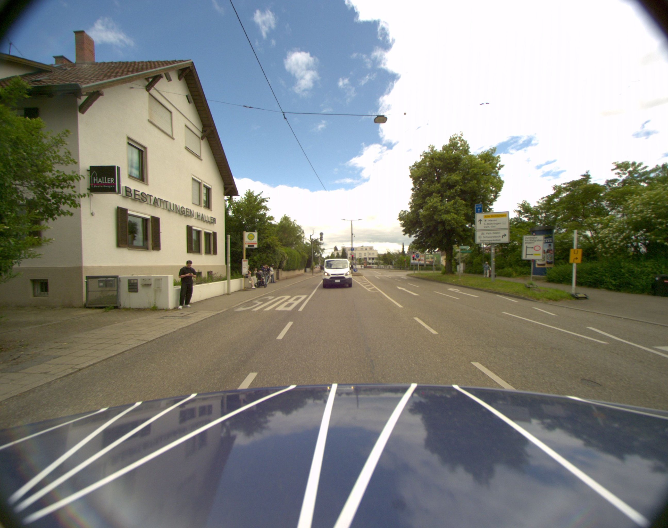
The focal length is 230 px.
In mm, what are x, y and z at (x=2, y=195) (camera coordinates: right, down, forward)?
(-5545, -1190, 3905)

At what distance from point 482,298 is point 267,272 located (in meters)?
13.4

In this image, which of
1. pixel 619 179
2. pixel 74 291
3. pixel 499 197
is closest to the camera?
pixel 74 291

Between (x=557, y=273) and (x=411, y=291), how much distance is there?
10539 millimetres

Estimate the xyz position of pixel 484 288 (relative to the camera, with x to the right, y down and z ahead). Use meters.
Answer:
(9.56, 1.38, 15.02)

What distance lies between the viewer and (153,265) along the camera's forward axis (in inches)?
441

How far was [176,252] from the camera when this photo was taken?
12829 mm

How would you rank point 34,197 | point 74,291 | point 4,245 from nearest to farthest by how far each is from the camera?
point 4,245, point 34,197, point 74,291

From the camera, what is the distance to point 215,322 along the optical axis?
7.23 metres

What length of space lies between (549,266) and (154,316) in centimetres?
2473

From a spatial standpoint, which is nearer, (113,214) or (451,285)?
(113,214)

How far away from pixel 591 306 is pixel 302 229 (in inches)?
1185

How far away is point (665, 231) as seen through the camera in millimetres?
10104

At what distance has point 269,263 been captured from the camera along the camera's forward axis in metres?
19.6

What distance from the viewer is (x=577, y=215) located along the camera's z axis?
49.7ft

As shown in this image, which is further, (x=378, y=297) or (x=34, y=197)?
(x=378, y=297)

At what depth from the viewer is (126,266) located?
9836 millimetres

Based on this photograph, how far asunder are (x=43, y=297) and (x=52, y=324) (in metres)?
2.97

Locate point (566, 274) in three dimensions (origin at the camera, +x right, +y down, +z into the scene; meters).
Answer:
(14.62, 0.48, 14.84)

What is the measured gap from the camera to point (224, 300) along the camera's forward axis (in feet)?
36.3

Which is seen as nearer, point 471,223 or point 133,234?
point 133,234

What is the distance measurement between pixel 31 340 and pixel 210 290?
18.2ft

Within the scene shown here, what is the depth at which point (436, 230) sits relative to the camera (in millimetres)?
24992
